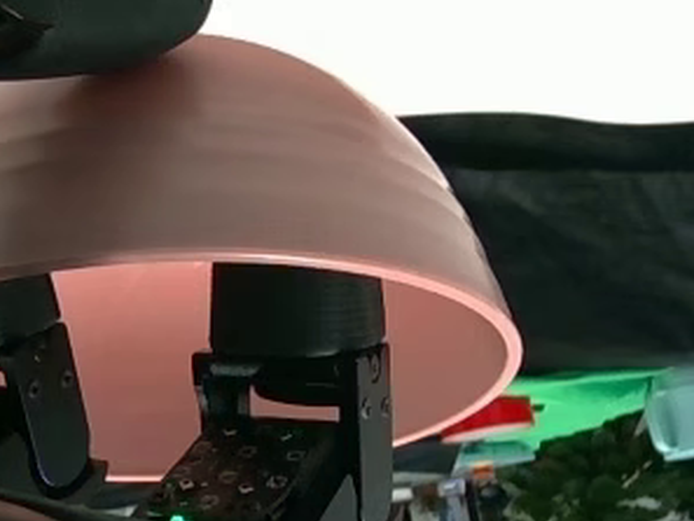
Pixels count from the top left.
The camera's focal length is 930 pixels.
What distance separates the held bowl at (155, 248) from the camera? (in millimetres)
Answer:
Roughly 112 millimetres.
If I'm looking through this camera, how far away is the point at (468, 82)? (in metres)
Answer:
Depth: 0.537 metres.
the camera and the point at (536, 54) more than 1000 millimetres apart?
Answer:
no
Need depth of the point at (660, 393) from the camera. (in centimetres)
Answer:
About 101.1 centimetres.
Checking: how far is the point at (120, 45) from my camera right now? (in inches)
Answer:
I'd say 4.5 inches.
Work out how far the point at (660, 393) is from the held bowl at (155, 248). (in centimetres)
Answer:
Just about 97.9 centimetres.
